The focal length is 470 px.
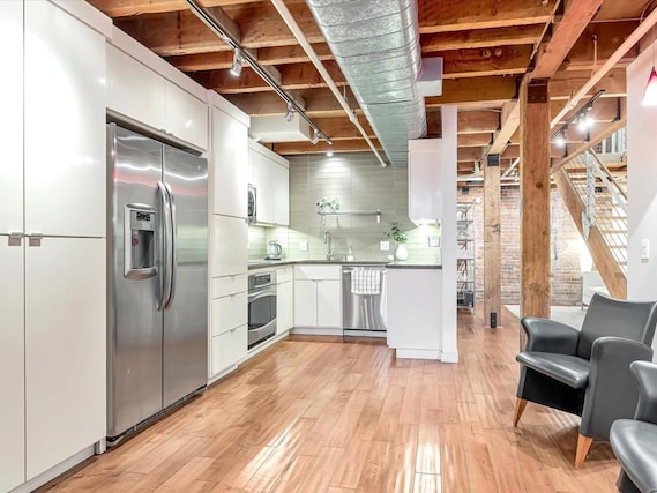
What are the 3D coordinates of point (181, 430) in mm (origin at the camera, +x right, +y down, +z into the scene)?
(-939, 1176, 2976)

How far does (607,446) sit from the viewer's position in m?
2.75

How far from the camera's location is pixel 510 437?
2.89 meters

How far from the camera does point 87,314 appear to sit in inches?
96.9

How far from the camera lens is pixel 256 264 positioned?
4.92 m

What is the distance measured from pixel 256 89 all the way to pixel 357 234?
3.12m

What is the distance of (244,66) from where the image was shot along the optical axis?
4058 mm

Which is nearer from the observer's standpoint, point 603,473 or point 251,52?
point 603,473

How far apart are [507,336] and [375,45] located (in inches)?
183

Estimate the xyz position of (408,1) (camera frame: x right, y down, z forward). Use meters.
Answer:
(0.38, -1.18, 2.24)

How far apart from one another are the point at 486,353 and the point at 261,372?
2469 millimetres

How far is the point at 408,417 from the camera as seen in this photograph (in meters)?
3.21

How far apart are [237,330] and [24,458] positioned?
7.41 ft

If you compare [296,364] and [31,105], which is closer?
[31,105]

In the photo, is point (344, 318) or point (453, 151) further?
point (344, 318)

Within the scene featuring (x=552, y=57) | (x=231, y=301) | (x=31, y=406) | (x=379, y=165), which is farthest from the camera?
(x=379, y=165)

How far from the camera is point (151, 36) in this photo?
11.0 feet

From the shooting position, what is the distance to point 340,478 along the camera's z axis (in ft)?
7.72

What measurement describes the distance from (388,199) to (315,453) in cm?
468

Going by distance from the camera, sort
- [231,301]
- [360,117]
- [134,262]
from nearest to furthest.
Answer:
1. [134,262]
2. [231,301]
3. [360,117]

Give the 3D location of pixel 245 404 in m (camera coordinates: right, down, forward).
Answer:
(-0.62, 1.18, 3.46)

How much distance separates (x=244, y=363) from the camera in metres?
4.72

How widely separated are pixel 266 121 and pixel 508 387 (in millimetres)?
3765
